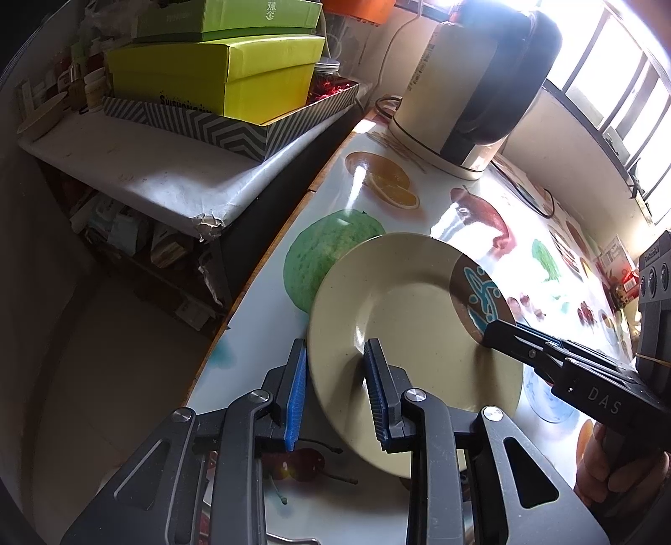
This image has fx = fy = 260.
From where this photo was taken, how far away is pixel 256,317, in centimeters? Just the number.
13.3
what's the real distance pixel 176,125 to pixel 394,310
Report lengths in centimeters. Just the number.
26.5
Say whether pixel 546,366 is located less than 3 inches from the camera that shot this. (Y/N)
N
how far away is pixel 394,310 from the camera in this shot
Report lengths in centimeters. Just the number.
14.4
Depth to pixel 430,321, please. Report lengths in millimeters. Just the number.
147
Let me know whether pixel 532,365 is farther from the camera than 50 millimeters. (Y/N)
Y
